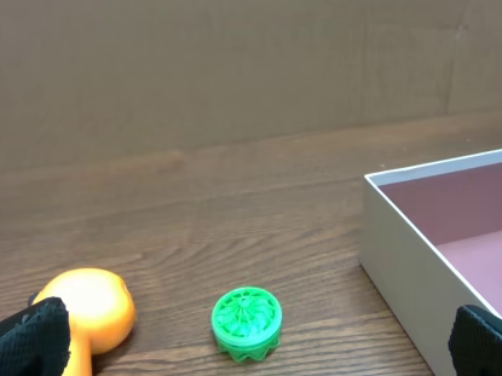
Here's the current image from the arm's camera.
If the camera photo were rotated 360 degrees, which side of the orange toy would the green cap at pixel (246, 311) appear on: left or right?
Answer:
right
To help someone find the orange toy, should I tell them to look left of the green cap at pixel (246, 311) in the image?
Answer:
yes
